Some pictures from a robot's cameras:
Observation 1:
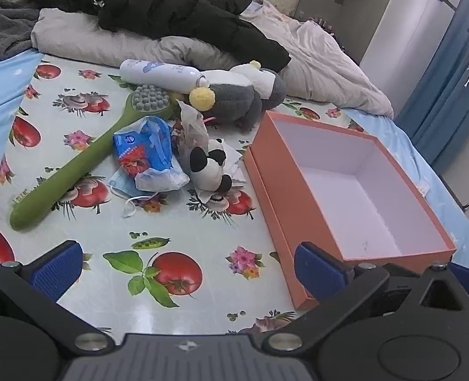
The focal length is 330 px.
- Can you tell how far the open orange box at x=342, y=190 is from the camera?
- It's about 72.2 cm away.
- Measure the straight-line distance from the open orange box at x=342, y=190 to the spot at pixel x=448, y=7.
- About 235.3 cm.
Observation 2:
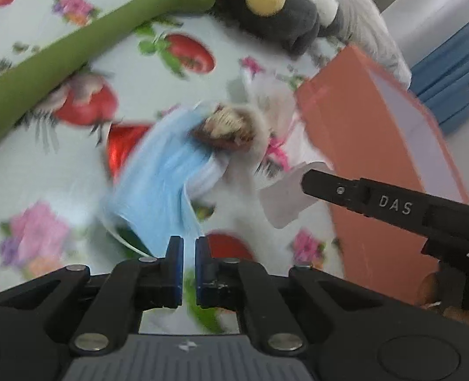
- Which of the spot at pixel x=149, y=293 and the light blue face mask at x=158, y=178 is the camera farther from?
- The light blue face mask at x=158, y=178, I'd say.
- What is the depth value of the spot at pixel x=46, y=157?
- 20.6 cm from the camera.
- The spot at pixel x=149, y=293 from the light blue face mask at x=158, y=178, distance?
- I'd say 15.3 cm.
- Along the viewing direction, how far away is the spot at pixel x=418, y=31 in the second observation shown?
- Its depth is about 194.4 cm.
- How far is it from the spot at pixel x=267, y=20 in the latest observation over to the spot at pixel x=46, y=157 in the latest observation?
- Around 37.5 cm, point to point.
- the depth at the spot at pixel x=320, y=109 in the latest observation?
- It's roughly 43.5 cm from the lens.
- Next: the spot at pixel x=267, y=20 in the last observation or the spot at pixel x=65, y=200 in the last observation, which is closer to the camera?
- The nearer one is the spot at pixel x=65, y=200 in the last observation.
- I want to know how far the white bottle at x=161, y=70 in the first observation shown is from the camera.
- Roughly 66.2 cm.
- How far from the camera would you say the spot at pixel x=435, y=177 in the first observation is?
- 102.5 cm from the camera.
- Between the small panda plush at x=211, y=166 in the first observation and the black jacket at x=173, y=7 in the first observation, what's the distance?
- 56.9 cm or so.
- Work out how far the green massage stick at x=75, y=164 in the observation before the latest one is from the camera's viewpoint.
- Looks like 46.7 cm.
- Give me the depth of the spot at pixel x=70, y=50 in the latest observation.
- 23.1 cm or so.
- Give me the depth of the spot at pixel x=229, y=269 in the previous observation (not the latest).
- 46.6 cm from the camera.
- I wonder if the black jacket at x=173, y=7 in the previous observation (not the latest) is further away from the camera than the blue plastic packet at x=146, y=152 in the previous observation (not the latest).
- yep
